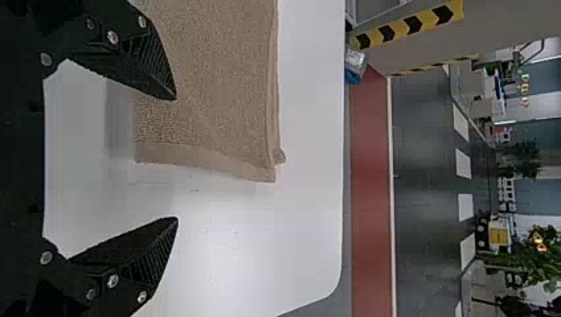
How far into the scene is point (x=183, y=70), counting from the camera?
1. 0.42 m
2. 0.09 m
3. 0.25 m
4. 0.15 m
3. 0.25 m
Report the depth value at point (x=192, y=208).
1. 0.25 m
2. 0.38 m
1. 0.25 m
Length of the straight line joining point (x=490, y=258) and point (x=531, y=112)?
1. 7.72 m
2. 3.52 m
1. 7.72 m
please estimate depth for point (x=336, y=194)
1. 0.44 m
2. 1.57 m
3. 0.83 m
1. 0.44 m
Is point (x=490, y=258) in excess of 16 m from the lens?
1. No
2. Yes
1. No
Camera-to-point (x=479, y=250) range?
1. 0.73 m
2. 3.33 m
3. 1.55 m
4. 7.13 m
4. 7.13 m
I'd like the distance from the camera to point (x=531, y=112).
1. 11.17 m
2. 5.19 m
1. 11.17 m
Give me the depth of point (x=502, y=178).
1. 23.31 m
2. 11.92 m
2. 11.92 m
